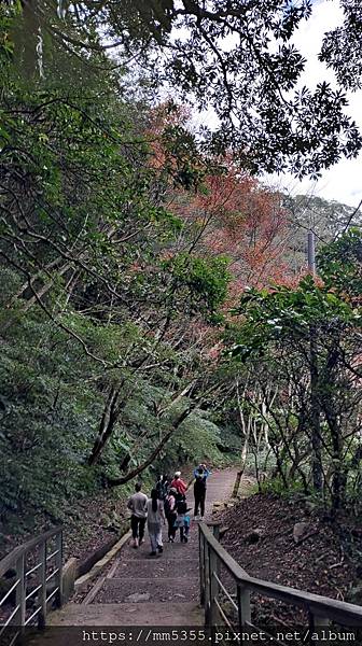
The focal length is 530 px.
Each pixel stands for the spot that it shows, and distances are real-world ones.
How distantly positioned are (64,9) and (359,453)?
5421 millimetres

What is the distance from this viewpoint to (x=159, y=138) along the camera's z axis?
604cm

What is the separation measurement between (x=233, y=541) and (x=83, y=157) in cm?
613

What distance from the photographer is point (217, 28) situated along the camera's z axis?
4.62m

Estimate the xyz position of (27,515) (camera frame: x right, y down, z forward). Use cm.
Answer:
(-215, 269, 735)

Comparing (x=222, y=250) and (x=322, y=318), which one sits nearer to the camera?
(x=322, y=318)

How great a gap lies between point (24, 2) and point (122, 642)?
16.5ft

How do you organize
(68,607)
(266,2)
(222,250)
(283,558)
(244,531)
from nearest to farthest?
(266,2)
(68,607)
(283,558)
(244,531)
(222,250)

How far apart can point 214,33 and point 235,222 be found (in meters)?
8.50

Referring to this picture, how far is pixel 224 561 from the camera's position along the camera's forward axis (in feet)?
11.5

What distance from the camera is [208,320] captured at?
846 centimetres

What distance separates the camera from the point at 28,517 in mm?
7332

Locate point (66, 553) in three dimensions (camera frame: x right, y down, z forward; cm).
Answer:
(-181, 365, 829)

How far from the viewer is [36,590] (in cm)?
436

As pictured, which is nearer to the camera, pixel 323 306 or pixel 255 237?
pixel 323 306

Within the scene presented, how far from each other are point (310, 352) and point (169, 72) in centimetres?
360

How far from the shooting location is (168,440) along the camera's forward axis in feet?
47.2

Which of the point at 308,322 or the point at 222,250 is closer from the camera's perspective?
the point at 308,322

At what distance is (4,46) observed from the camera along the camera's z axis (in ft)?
11.6

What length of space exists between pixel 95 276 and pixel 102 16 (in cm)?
243

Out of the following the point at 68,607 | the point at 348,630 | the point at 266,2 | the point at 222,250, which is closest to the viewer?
the point at 348,630

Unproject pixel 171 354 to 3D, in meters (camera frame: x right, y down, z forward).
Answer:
(-0.17, 0.60, 9.88)

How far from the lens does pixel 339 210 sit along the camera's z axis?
822 inches
